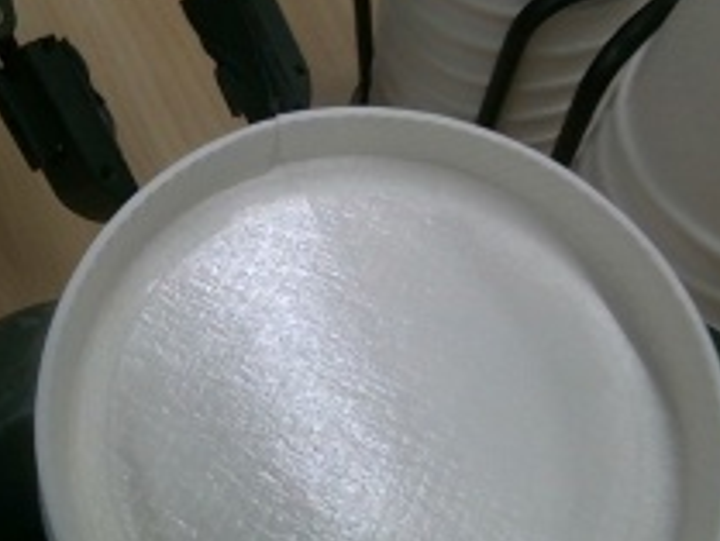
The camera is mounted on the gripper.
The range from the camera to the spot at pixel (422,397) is eight centimetres.
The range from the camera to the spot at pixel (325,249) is eight centimetres.
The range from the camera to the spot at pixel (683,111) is seventeen centimetres.
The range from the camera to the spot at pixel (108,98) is thirty-four centimetres.
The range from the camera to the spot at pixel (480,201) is nine centimetres.
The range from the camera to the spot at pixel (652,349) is eight centimetres.
